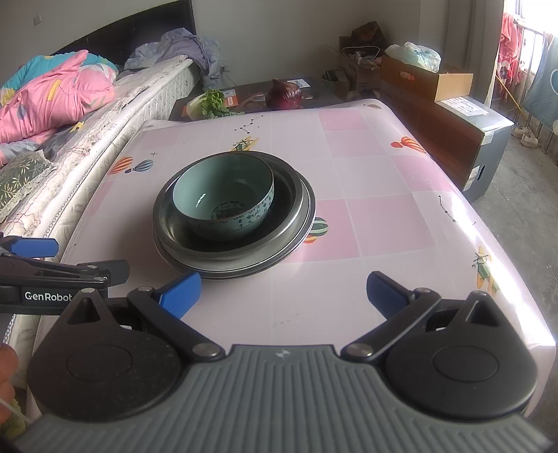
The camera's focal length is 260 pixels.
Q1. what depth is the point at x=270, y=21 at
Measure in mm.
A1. Its depth is about 1474 mm.

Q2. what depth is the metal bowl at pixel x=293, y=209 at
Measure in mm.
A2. Its depth is about 265 mm.

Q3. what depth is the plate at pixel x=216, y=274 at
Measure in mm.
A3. Its depth is about 237 mm.

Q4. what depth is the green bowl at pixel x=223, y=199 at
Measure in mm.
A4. Its depth is about 327 mm.

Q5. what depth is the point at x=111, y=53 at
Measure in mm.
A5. Its depth is about 1352 mm.

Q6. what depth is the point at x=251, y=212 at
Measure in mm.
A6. Its depth is about 249 mm.

